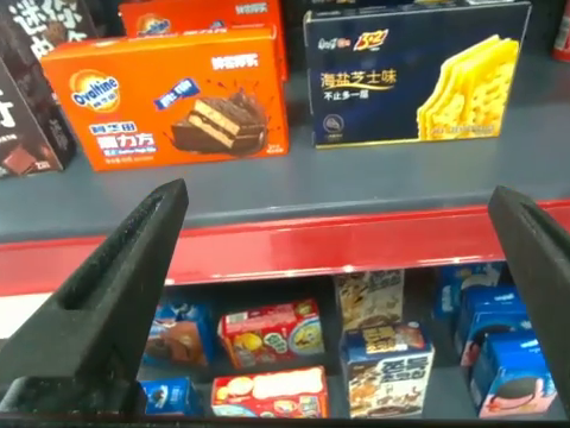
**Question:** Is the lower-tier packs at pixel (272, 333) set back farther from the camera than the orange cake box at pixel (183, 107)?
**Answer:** Yep.

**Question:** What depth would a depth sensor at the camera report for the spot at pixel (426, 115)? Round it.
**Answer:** About 0.32m.

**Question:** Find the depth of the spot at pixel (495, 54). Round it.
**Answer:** About 0.29m.

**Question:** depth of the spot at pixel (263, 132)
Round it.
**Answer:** About 0.32m.

